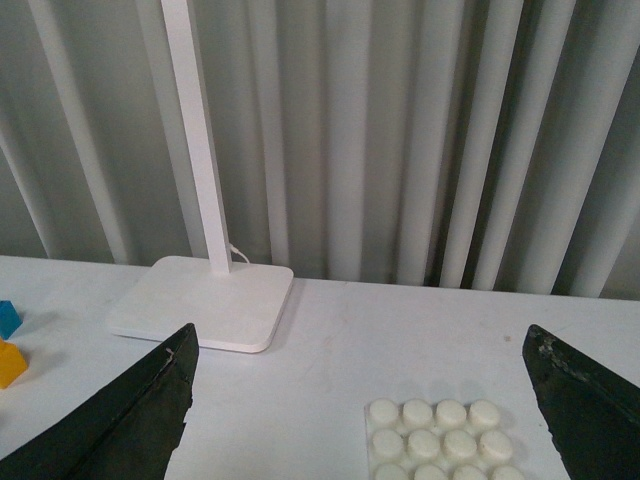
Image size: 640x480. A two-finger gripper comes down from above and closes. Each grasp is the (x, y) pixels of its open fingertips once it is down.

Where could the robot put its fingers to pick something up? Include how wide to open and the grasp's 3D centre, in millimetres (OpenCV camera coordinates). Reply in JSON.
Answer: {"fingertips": [[463, 422], [500, 409]], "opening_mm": 46, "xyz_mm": [164, 173, 400]}

